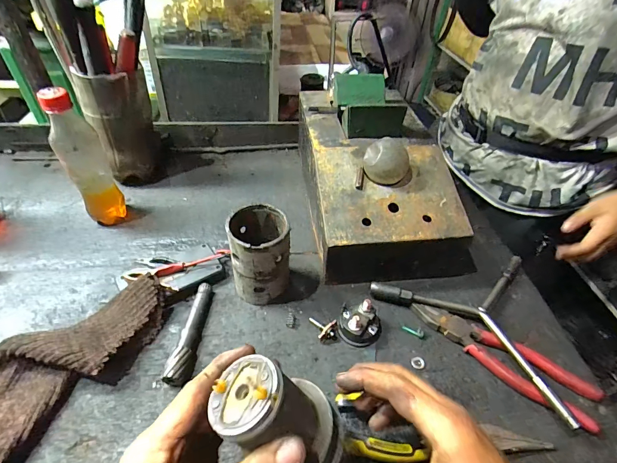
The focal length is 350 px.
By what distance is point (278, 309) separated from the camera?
0.421 metres

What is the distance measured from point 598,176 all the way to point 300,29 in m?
1.129

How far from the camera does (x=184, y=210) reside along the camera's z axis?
0.555 meters

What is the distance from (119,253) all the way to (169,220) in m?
0.087

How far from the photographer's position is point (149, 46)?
0.602m

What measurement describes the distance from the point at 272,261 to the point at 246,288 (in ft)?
0.186

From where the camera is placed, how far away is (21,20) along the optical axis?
0.497 m

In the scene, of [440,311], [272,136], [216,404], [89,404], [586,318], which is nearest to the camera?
[216,404]

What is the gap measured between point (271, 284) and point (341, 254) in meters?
0.102

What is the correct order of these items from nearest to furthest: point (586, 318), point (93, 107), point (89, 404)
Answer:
point (89, 404) < point (93, 107) < point (586, 318)

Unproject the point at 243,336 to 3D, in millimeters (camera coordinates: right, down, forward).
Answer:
(-74, 120, 396)

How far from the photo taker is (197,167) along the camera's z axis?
644mm

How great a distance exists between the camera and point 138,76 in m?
0.514

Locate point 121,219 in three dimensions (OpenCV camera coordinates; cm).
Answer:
(-28.4, -1.8, 52.7)

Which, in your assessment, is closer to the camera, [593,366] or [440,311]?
[440,311]

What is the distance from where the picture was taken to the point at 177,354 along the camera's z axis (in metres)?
0.361

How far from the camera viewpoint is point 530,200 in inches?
28.54

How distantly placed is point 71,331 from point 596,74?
32.25 inches

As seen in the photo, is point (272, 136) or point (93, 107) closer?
point (93, 107)

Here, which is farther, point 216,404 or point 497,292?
point 497,292

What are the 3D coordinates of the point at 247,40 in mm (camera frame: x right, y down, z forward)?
(-116, -362, 659)

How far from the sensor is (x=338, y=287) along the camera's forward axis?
44.8 centimetres

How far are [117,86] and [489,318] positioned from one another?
57.1 cm
